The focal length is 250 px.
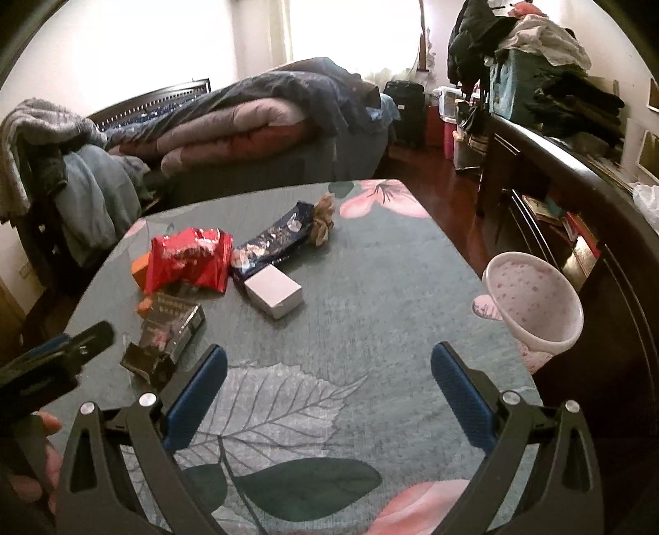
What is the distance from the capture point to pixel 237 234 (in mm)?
343

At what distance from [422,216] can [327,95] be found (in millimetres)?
418

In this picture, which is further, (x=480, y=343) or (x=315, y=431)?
(x=480, y=343)

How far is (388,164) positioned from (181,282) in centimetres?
208.4

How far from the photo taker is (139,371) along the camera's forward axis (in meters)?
0.160

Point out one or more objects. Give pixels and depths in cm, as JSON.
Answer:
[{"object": "pale pink speckled bin", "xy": [535, 307], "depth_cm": 41.1}, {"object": "tan crumpled wad", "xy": [323, 222], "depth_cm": 29.9}, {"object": "white rectangular box", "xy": [273, 294], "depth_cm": 22.3}, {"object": "bed", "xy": [255, 123], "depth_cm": 53.7}]

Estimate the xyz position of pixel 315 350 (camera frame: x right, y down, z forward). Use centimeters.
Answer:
(-1.3, 6.3, 20.1)

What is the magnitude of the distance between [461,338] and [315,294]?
5.63 inches

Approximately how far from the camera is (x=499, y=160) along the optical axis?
2.953ft

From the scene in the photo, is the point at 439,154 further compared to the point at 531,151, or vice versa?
the point at 439,154

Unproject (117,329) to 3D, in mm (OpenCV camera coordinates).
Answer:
(-258, 68, 219)

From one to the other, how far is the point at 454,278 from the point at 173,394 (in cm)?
26.2

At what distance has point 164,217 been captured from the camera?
42.4 centimetres

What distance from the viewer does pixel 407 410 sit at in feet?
0.513

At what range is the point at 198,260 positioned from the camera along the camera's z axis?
0.812ft

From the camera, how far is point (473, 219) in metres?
1.318

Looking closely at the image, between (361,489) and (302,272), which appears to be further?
(302,272)

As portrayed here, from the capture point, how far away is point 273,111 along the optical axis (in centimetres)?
50.0
